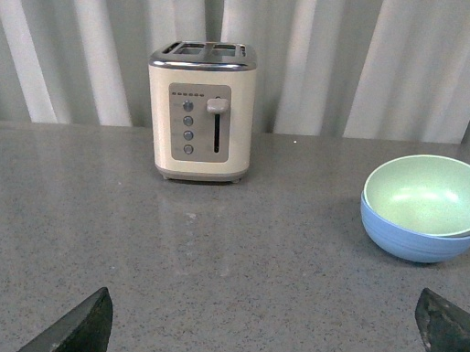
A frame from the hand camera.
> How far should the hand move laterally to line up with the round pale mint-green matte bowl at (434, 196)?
25.3 cm right
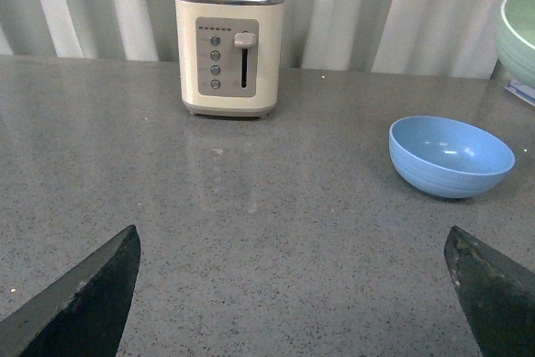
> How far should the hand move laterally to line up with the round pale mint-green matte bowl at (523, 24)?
26.8 cm right
